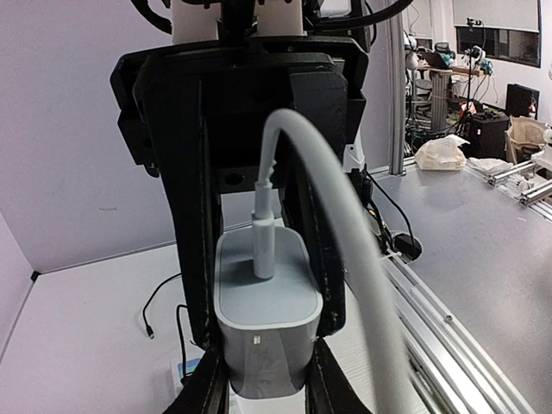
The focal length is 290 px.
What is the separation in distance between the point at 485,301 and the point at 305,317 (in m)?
0.472

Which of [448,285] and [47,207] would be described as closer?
[448,285]

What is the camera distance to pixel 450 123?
289.6 centimetres

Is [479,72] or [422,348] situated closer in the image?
[422,348]

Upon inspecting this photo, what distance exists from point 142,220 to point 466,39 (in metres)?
4.847

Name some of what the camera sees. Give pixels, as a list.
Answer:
- white round cable (345, 250)

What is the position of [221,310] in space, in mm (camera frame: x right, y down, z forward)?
(-11, 26, 68)

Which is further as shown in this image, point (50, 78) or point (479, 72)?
point (479, 72)

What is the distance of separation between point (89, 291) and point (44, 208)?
240 millimetres

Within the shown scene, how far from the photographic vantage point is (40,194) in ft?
1.815

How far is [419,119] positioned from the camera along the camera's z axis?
129.50 inches

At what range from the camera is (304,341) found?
0.067 metres

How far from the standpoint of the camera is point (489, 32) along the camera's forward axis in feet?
10.449

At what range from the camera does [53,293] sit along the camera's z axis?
53.3cm

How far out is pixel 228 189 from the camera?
0.444 ft

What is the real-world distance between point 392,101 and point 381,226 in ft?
1.143

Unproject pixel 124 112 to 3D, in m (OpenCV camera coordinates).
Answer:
(-0.057, -0.036, 0.104)

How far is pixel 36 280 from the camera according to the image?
0.578 metres
